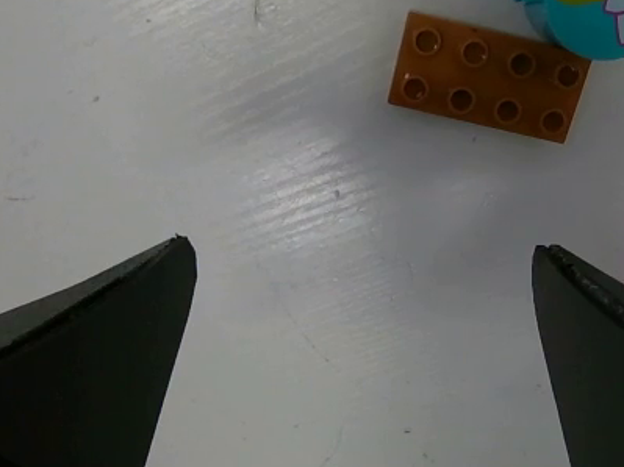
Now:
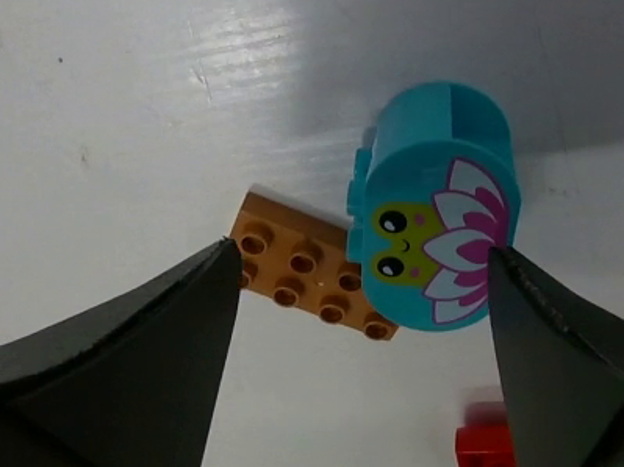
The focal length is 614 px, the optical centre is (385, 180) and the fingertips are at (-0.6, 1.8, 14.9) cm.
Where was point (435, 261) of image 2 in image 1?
out of view
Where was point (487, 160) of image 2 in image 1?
out of view
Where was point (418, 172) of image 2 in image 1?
out of view
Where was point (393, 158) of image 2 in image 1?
out of view
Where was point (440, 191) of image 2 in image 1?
out of view
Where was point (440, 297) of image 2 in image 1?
[620, 10]
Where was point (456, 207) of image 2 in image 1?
out of view
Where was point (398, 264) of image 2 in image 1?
out of view
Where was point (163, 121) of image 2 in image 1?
out of view
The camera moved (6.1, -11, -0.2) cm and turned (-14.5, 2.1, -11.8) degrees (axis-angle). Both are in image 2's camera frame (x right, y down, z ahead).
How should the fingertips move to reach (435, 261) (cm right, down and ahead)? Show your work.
Match in image 1: out of view, so can't triangulate
Depth ≈ 15.9 cm
Right of the camera = (x - centre x) * depth / focal length = (435 - 385) * 15.9 / 614 = 1.3 cm
Down from the camera = (y - centre y) * depth / focal length = (261 - 180) * 15.9 / 614 = 2.1 cm
Offset = (right, down, depth) - fingertips = (1.3, 2.1, 15.9) - (-0.6, 1.8, 14.9) = (1.9, 0.3, 1.0) cm
Between the fingers? yes
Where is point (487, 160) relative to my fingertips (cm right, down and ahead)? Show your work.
Match in image 1: out of view, so can't triangulate
Depth ≈ 14.2 cm
Right of the camera = (x - centre x) * depth / focal length = (487 - 385) * 14.2 / 614 = 2.4 cm
Down from the camera = (y - centre y) * depth / focal length = (160 - 180) * 14.2 / 614 = -0.5 cm
Offset = (right, down, depth) - fingertips = (2.4, -0.5, 14.2) - (-0.6, 1.8, 14.9) = (3.0, -2.3, -0.7) cm
Between the fingers? no
